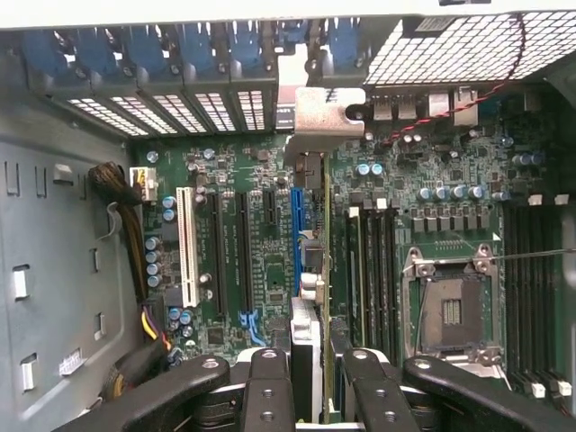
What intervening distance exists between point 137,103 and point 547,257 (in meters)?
0.31

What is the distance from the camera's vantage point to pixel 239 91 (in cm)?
16.8

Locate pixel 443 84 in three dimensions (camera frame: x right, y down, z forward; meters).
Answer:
(0.104, -0.091, 0.234)

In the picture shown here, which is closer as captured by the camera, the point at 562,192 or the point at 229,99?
the point at 229,99

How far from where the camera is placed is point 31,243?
0.499ft

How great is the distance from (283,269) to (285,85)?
144 millimetres

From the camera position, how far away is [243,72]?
0.16m

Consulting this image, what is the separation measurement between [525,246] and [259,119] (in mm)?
224

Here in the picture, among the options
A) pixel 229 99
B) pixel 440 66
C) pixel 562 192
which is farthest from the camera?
pixel 562 192

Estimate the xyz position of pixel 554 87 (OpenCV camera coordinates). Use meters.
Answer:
(0.188, -0.093, 0.246)

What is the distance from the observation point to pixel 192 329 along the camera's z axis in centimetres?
26.4

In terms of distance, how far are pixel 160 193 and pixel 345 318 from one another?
167mm

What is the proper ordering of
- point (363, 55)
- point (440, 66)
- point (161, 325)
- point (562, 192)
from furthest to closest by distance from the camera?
1. point (562, 192)
2. point (161, 325)
3. point (440, 66)
4. point (363, 55)

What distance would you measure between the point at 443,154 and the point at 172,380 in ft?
0.82

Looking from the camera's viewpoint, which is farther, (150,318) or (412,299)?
(412,299)

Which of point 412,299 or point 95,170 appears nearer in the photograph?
point 95,170

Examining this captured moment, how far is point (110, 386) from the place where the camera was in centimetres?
19.8

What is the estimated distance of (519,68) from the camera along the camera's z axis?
215 millimetres

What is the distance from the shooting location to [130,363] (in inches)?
7.92

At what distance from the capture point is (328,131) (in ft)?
0.38

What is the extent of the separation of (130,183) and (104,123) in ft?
0.14

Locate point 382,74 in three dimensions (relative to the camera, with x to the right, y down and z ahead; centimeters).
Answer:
(5.7, -8.8, 21.3)

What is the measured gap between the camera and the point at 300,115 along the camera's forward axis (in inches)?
4.61
